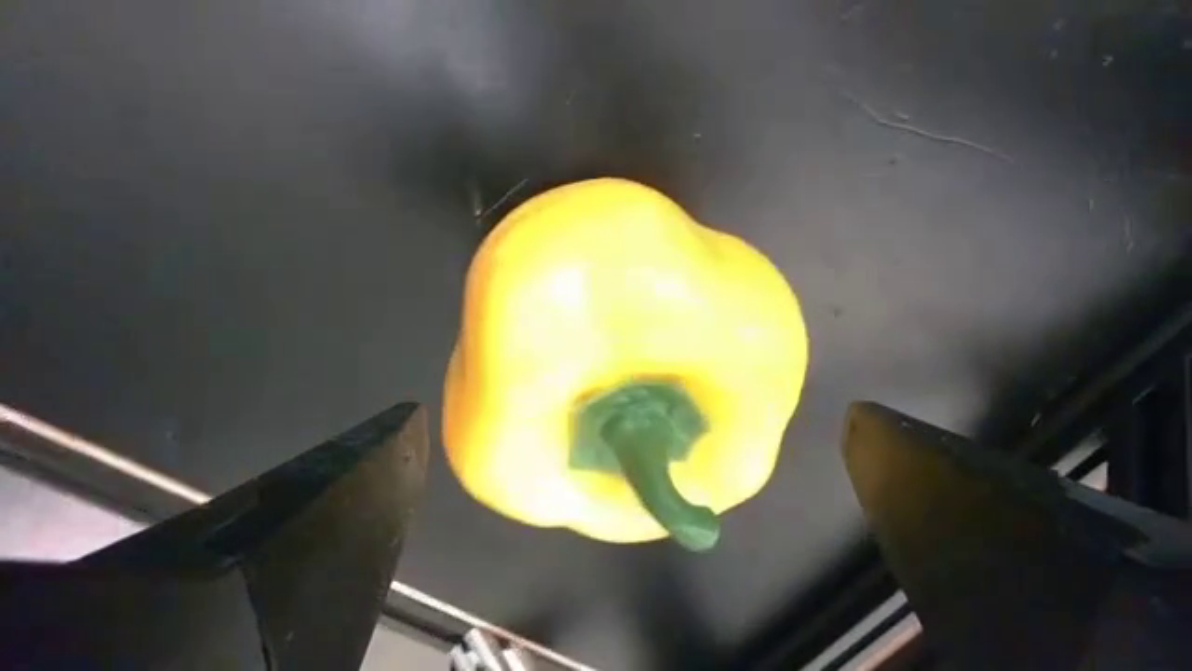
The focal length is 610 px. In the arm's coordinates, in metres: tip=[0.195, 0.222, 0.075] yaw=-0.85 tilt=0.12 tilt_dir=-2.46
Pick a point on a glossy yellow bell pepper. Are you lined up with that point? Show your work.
Glossy yellow bell pepper: at (624, 355)
Spot straight below the gripper: (651, 433)
Error right in the image ≈ -0.005 m
Error up in the image ≈ 0.012 m
Image right, in the arm's axes = (cos(yaw), sin(yaw)) = (cos(-0.85), sin(-0.85)) = (0.660, -0.751)
Image up, in the arm's axes = (-sin(yaw), cos(yaw)) = (0.751, 0.660)
Move = error right × image right + error up × image up = -0.005 × (0.660, -0.751) + 0.012 × (0.751, 0.660) = (0.006, 0.012) m
New position = tip + move = (0.195, 0.222) + (0.006, 0.012) = (0.201, 0.234) m
Distance to move = √(0.006² + 0.012²) = 0.013 m
Lined up (within 0.02 m)? 0.013 < 0.02, so yes
